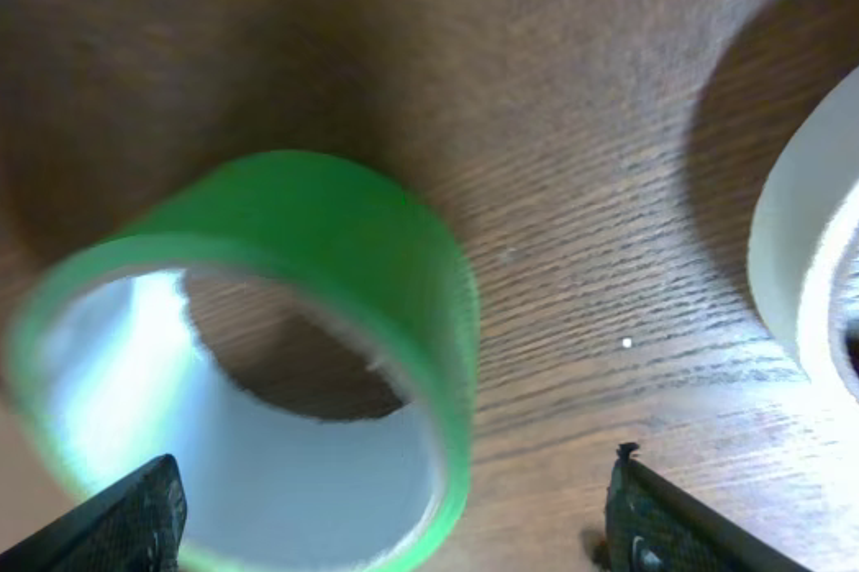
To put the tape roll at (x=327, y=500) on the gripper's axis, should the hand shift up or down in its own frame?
down

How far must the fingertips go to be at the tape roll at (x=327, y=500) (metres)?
0.050 meters

